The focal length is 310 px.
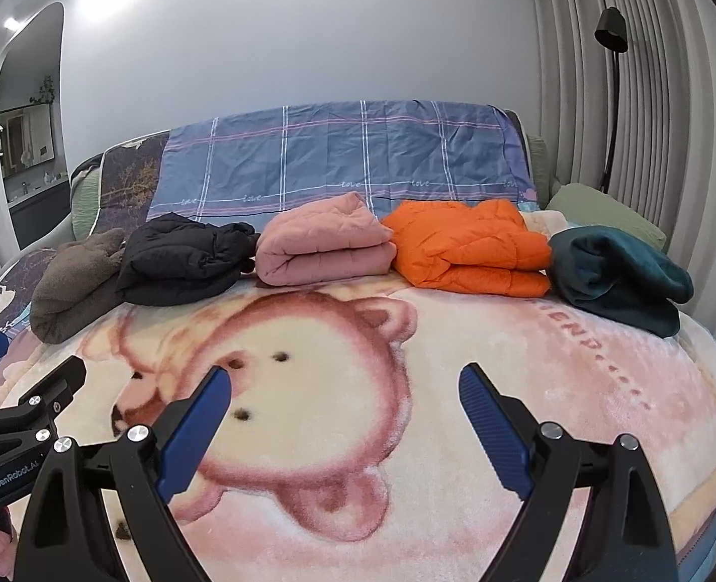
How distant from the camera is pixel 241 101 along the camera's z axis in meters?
1.110

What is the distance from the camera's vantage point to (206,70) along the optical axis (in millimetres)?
1019

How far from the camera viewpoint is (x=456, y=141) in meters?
1.054

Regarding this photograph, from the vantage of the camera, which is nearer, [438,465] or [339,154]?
[438,465]

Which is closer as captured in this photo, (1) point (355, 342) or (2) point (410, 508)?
(2) point (410, 508)

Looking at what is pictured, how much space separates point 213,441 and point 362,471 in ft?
0.454

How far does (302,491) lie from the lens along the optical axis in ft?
0.679

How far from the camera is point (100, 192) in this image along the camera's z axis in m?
1.028

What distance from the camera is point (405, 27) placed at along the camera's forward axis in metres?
0.996

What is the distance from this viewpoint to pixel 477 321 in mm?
370

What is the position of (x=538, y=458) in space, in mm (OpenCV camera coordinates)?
(49, 46, 65)

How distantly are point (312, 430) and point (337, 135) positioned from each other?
1.064 metres

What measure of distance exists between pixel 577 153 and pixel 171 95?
1885mm

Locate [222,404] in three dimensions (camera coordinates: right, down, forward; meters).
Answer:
(-0.051, 0.043, 0.105)

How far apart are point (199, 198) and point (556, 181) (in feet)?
5.012

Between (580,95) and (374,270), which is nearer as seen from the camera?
(374,270)

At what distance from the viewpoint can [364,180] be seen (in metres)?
1.043

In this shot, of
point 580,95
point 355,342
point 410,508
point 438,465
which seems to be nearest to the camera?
point 410,508

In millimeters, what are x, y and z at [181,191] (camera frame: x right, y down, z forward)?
(-671, -376, 1002)

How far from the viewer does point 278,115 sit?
1.050 m

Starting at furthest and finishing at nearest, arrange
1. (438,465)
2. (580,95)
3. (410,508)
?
(580,95) > (438,465) > (410,508)

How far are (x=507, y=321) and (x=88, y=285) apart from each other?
26.12 inches

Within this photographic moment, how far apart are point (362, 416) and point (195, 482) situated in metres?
0.165
